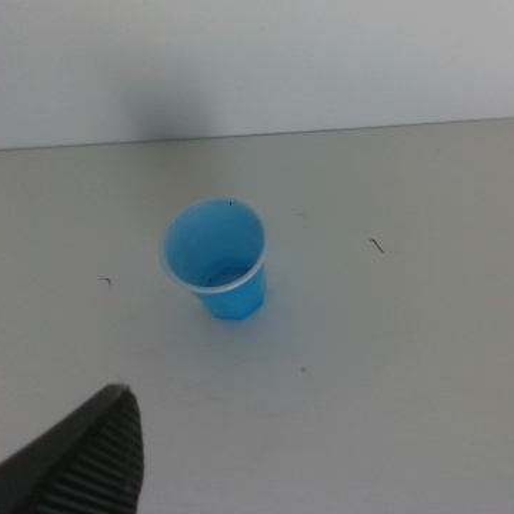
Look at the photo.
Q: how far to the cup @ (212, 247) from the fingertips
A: Around 0.353 m
